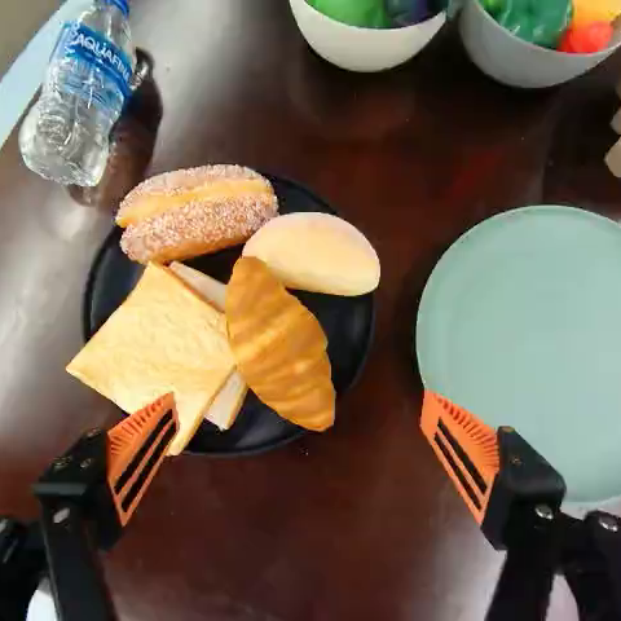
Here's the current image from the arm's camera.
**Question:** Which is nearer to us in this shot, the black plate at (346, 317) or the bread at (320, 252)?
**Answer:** It looks like the bread is nearer.

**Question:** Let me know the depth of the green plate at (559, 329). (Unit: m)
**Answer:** I'd say 0.276 meters.

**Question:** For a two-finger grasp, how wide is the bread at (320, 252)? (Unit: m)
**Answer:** Around 0.061 meters, I'd say.

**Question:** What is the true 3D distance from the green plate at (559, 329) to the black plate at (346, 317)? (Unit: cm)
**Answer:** About 19.3 centimeters.

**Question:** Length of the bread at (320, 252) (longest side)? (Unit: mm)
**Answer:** 106 millimeters end to end.

